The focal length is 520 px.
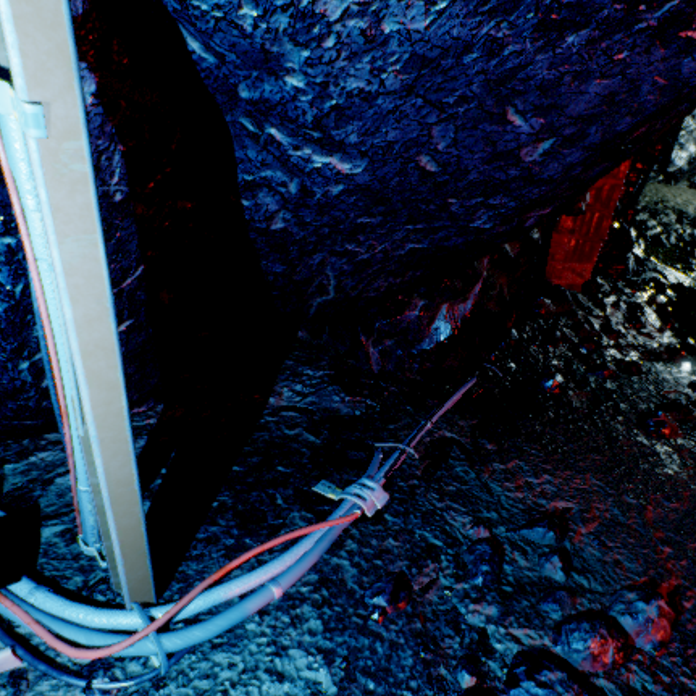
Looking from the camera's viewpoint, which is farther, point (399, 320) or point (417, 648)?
point (399, 320)

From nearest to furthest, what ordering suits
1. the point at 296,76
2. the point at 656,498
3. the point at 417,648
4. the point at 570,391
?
the point at 296,76 → the point at 417,648 → the point at 656,498 → the point at 570,391

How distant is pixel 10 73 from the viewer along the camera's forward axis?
49.2 inches

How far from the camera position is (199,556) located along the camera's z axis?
8.22 ft

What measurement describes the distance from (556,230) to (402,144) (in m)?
4.10

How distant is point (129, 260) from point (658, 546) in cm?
308

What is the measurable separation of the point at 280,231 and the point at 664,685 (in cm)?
265

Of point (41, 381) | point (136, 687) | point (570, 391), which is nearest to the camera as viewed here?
point (136, 687)

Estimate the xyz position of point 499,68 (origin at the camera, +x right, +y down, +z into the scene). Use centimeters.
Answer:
(44, -79, 149)

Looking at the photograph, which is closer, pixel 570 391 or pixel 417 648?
pixel 417 648

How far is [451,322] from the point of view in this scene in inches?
143

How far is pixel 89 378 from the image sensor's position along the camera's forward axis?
1.54 metres

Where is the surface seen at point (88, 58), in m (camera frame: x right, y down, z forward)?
(-0.76, -0.86, 1.74)

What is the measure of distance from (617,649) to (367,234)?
221 centimetres

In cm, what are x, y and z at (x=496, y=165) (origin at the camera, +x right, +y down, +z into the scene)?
(58, -69, 198)

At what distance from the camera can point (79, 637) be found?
205 cm

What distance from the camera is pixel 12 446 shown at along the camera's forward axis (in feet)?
10.1

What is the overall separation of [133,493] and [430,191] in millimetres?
1603

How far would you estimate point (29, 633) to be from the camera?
217cm

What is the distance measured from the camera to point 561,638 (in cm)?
213

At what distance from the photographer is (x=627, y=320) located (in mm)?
5272

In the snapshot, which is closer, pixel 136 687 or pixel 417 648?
pixel 136 687

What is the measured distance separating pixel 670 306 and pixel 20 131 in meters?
6.57
